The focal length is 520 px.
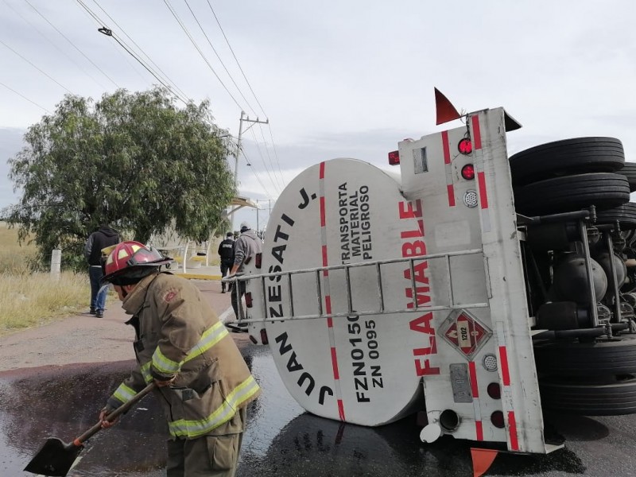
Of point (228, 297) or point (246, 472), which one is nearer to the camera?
point (246, 472)

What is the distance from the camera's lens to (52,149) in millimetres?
16031

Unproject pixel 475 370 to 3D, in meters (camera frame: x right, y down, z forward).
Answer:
(0.94, 0.79, 3.10)

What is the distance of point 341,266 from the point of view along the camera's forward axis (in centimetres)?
338

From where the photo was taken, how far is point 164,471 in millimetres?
3305

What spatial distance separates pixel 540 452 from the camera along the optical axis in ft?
8.98

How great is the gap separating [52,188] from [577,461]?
53.2ft

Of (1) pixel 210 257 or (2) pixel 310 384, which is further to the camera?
(1) pixel 210 257

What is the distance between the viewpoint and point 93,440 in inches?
151

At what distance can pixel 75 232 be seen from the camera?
16188 millimetres

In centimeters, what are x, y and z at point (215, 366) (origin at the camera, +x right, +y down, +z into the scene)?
(-50, 62, 251)

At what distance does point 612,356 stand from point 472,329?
2.67 feet

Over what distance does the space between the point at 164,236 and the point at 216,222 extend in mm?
1981

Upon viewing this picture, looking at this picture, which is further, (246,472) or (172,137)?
(172,137)

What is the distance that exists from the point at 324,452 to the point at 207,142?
49.7 ft

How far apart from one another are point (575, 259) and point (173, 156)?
15160 mm

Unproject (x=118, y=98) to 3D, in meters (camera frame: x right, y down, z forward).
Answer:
(-6.52, -4.58, 17.02)

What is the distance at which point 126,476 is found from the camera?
128 inches

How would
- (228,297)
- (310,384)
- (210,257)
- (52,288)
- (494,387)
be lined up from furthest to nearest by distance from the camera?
(210,257)
(228,297)
(52,288)
(310,384)
(494,387)

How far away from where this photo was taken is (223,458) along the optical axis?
8.04ft

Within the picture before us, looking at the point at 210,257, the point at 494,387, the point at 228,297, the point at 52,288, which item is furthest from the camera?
the point at 210,257

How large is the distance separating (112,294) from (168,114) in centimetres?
650

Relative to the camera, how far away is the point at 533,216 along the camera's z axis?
137 inches
